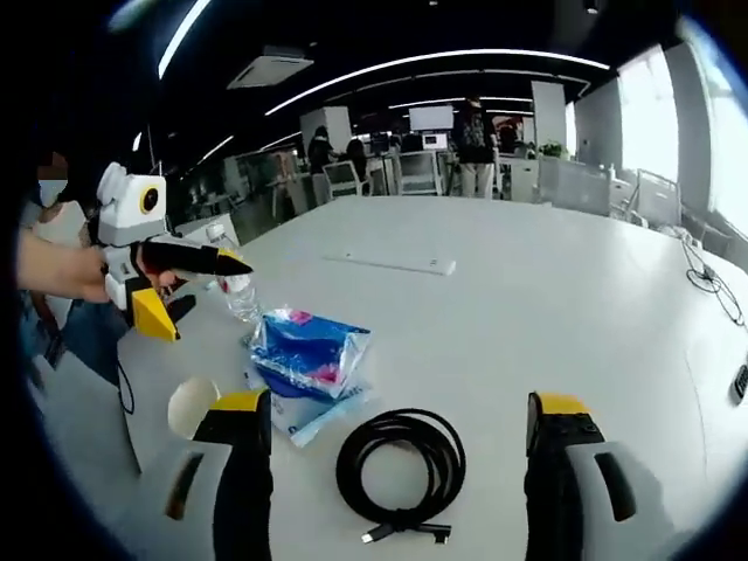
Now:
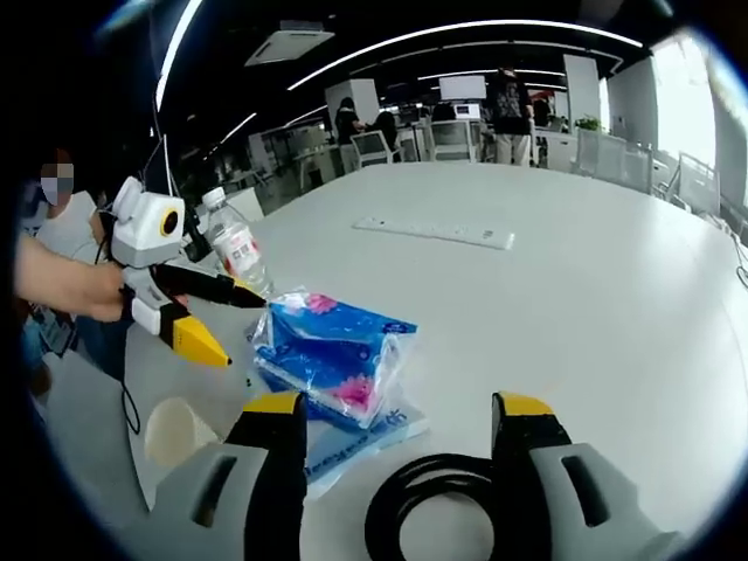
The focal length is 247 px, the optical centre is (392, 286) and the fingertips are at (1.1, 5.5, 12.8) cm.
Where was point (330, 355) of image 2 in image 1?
[308, 351]
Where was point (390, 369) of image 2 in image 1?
[351, 358]
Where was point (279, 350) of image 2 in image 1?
[271, 349]
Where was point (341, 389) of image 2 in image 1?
[317, 372]
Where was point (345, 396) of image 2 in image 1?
[320, 377]
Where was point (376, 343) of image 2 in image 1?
[342, 339]
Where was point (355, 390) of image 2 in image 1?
[328, 373]
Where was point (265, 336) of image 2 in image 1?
[260, 339]
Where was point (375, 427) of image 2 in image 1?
[342, 397]
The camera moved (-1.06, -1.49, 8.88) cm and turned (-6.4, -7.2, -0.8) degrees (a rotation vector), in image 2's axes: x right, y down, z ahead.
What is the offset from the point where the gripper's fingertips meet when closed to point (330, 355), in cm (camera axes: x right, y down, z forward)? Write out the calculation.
Same point in image 1: (308, 351)
Lens distortion: small
Without the rotation = (308, 351) rotated by (6.4, 7.2, 0.8) degrees = (342, 320)
Disparity in y = 320 - 355 = -35 px
Pixels from centre = 320 - 286 = 34 px
Depth = (focal length · move down - pixels from centre · move ahead) / disparity = (247 · (-1.49) - 34 · 8.88) / (-35) = (-368.03 - 301.92) / (-35) = -669.95 / (-35) = 19.1 cm
Right of the camera ≈ -5.1 cm
Down from the camera ≈ 5.6 cm
Offset = (right, down, depth) - fingertips = (-5.1, 5.6, 19.1) - (1.1, 5.5, 12.8) = (-6.2, 0.1, 6.3) cm
Between the fingers? no
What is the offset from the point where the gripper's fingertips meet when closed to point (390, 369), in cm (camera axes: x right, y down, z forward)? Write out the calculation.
Same point in image 1: (351, 358)
Lens distortion: small
Without the rotation = (351, 358) rotated by (6.4, 7.2, 0.8) degrees = (382, 328)
Disparity in y = 328 - 369 = -41 px
Pixels from centre = 328 - 286 = 42 px
Depth = (focal length · move down - pixels from centre · move ahead) / disparity = (247 · (-1.49) - 42 · 8.88) / (-41) = (-368.03 - 372.96) / (-41) = -740.99 / (-41) = 18.1 cm
Right of the camera ≈ -0.2 cm
Down from the camera ≈ 6.4 cm
Offset = (right, down, depth) - fingertips = (-0.2, 6.4, 18.1) - (1.1, 5.5, 12.8) = (-1.3, 0.9, 5.3) cm
Between the fingers? no
